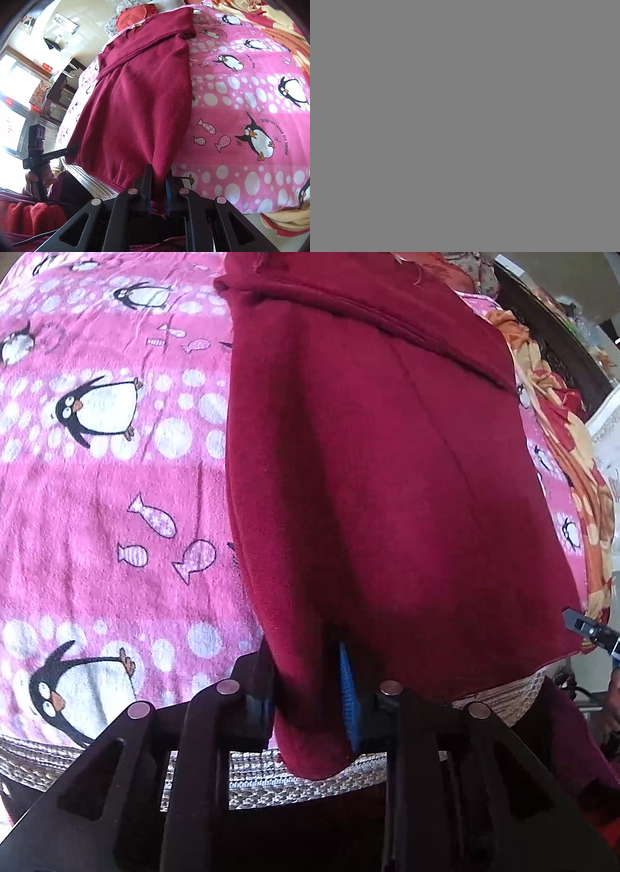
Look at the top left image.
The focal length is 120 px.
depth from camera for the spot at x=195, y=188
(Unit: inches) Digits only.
4.5
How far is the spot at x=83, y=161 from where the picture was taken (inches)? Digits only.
8.2
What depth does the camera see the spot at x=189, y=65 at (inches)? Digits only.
6.8
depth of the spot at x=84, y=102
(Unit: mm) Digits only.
409
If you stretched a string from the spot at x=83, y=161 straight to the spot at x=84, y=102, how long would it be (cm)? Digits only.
31.1
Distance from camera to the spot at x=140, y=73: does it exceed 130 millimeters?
Yep.
